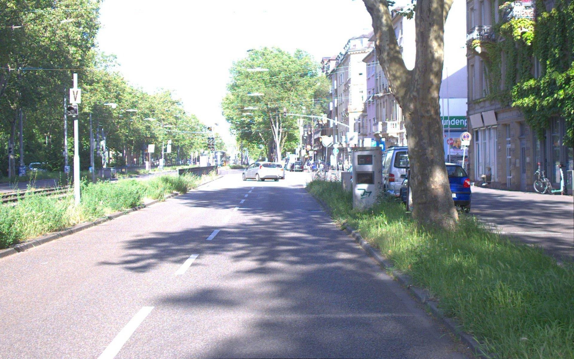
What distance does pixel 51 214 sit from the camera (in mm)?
19594

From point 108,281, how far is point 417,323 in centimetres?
486

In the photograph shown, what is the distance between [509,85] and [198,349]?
47.0 metres

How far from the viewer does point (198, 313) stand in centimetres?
1037

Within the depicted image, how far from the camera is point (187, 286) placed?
41.6 feet

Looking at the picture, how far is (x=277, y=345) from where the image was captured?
8814 millimetres

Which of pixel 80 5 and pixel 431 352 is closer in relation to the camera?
pixel 431 352

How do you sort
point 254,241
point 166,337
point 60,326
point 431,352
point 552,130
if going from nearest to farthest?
point 431,352, point 166,337, point 60,326, point 254,241, point 552,130

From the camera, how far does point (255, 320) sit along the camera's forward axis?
10.0m

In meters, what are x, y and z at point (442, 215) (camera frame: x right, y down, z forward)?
(2.58, 0.65, 16.82)

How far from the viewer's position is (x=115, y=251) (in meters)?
17.2

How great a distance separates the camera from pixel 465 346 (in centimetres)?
853

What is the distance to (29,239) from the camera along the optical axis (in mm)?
17082

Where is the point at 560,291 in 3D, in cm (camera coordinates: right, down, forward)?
(232, 97, 862)

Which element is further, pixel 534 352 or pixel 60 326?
pixel 60 326

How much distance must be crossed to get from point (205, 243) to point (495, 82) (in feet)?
131

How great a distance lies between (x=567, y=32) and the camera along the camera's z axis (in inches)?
1670

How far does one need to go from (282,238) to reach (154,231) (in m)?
3.29

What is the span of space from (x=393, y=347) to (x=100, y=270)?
6.88 m

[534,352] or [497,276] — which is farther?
[497,276]

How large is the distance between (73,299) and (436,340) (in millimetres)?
4403

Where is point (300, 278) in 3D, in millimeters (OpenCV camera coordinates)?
(207, 1355, 13634)

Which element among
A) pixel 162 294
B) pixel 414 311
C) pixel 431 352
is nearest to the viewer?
pixel 431 352
